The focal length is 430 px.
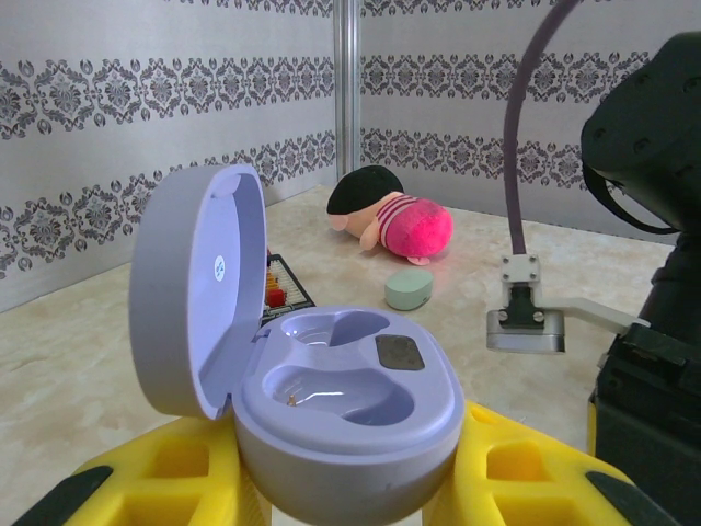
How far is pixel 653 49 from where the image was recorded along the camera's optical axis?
0.58 m

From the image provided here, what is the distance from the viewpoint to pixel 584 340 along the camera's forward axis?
389 millimetres

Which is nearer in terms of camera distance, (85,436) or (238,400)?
(238,400)

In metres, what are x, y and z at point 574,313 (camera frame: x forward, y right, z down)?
(0.227, 0.123, 0.025)

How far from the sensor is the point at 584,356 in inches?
14.48

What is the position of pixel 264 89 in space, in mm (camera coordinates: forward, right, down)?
(690, -126, -285)

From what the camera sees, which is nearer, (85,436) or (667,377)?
(667,377)

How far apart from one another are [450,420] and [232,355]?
1.81 inches

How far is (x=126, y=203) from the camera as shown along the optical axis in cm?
53.8

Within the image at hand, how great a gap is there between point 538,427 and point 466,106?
60.2cm

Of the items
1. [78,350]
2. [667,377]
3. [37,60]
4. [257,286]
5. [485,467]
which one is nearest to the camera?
[485,467]

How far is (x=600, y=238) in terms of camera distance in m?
0.60

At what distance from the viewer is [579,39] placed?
62.4 cm

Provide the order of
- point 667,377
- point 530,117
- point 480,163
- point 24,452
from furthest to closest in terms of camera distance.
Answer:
point 480,163 > point 530,117 > point 24,452 > point 667,377

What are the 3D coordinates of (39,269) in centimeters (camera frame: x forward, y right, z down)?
(46.9, -33.3, 0.3)

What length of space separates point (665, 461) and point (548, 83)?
0.64m

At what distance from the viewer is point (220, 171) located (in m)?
0.07

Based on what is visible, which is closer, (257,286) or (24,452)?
(257,286)

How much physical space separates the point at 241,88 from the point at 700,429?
0.66 metres

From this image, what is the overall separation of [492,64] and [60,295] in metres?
0.70

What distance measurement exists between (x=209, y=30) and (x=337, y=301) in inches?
16.49

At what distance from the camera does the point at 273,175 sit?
0.75 metres

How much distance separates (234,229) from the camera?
0.10 meters
